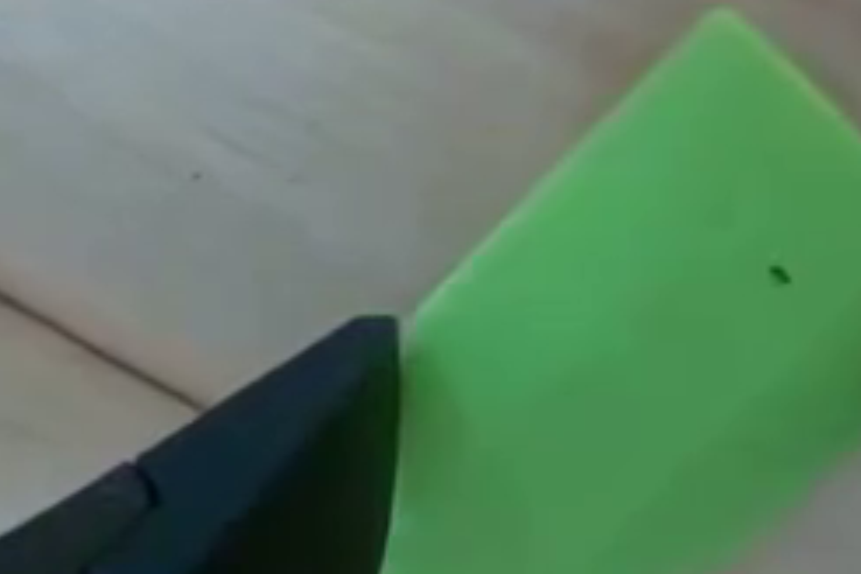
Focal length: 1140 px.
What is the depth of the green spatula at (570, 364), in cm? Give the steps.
Real size ≈ 3.8 cm
Edge pixels: (465, 259), (747, 541)
Apparent size = √((747 − 465)² + (541 − 259)²) = 399 px
Depth = focal length × real size / apparent size = 1140 × 3.8 / 399 = 10.9 cm
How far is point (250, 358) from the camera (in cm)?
10.6
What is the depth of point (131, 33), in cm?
9.8
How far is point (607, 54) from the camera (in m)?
0.096
